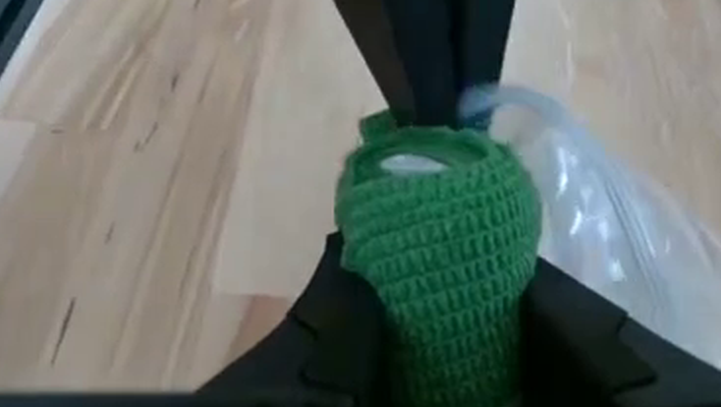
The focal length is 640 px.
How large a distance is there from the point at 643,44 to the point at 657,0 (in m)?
0.034

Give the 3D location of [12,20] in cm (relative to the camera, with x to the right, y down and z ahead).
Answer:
(-14.2, -7.5, 26.0)

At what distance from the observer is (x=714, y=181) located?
0.233 m

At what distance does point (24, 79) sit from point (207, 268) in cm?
11.0

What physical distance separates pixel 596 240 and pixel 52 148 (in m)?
0.189

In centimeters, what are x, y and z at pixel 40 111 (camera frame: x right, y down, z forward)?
(-11.7, -3.4, 23.5)

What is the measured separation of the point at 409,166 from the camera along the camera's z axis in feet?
0.297

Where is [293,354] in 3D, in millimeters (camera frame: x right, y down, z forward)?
(-7, 15, 66)

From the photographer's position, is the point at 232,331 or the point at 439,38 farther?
the point at 232,331

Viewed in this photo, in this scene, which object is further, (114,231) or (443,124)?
(114,231)

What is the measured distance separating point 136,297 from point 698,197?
0.196m

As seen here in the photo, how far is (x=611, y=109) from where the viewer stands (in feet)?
0.822

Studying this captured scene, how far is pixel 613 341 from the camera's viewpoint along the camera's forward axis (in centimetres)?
6.9

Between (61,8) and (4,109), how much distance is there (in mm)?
56

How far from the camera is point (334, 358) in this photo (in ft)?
0.216

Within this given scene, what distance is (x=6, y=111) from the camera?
23.4cm

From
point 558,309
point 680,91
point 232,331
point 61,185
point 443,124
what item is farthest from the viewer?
point 680,91

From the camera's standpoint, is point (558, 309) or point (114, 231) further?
point (114, 231)

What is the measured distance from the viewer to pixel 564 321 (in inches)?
2.93

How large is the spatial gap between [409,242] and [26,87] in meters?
0.211

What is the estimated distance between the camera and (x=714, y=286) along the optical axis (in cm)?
20.6

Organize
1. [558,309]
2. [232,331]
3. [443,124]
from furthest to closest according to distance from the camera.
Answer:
[232,331]
[443,124]
[558,309]

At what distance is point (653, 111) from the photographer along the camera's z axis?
251 millimetres
